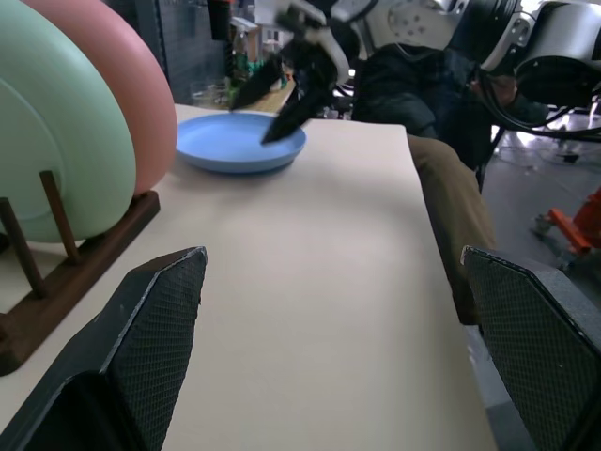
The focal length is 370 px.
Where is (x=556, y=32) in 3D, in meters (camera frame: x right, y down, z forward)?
(0.224, -0.171, 0.319)

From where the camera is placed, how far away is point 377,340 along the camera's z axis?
10.40 inches

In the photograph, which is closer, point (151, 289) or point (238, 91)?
point (151, 289)

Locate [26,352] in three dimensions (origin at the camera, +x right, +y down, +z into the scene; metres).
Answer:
(-0.173, 0.079, 0.231)

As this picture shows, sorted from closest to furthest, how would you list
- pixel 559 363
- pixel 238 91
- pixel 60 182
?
pixel 559 363 < pixel 60 182 < pixel 238 91

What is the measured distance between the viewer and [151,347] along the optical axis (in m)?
0.068

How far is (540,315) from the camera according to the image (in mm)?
70

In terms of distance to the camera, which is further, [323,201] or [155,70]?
[323,201]

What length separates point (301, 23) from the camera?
1.133ft

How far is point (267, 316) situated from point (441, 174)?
611mm

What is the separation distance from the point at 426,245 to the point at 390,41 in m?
0.215

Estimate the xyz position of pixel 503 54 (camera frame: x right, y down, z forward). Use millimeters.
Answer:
(195, -165, 350)

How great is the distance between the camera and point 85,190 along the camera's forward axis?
0.264 meters

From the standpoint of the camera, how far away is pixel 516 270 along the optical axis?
0.255 feet

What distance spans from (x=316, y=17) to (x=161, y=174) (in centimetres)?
20.9

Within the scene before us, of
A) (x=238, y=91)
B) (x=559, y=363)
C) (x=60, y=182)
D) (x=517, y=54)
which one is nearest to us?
(x=559, y=363)

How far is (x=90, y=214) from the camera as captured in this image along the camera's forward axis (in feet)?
0.914

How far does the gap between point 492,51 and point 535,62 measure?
0.040 m

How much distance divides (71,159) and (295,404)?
0.711 feet

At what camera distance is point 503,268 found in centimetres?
8.3

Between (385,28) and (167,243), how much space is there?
306 millimetres

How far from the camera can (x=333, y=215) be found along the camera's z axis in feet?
1.327

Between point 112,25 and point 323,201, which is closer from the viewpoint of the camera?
point 112,25
